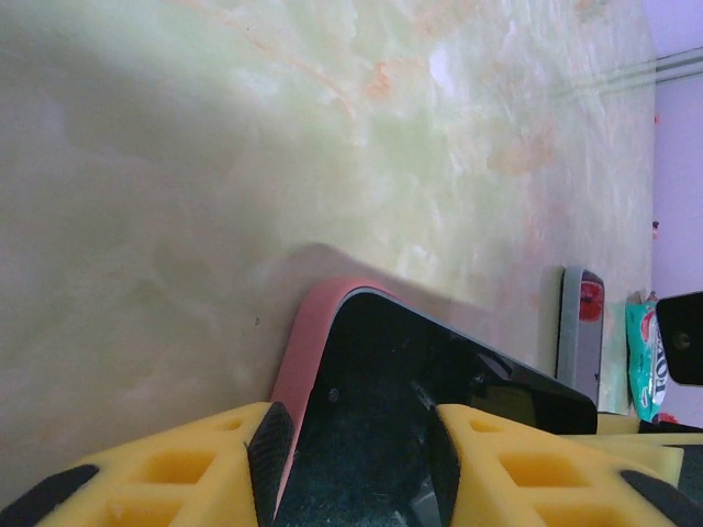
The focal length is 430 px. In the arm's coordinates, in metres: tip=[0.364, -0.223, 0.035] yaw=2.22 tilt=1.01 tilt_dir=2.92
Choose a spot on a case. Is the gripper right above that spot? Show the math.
Case: at (308, 340)
Going straight down, the gripper lands at: (320, 390)
Gap right in the picture ≈ -0.003 m
Gap up in the picture ≈ 0.011 m
Picture right, in the arm's axes = (cos(yaw), sin(yaw)) = (cos(2.22), sin(2.22)) = (-0.605, 0.797)
Picture up, in the arm's axes = (-sin(yaw), cos(yaw)) = (-0.797, -0.605)
Move = gap right × picture right + gap up × picture up = -0.003 × (-0.605, 0.797) + 0.011 × (-0.797, -0.605) = (-0.007, -0.009) m
Goal = tip + move = (0.364, -0.223) + (-0.007, -0.009) = (0.357, -0.232) m
Length of the move = √((-0.007)² + (-0.009)²) = 0.011 m
Lined up (within 0.02 m)? 0.011 < 0.02, so yes
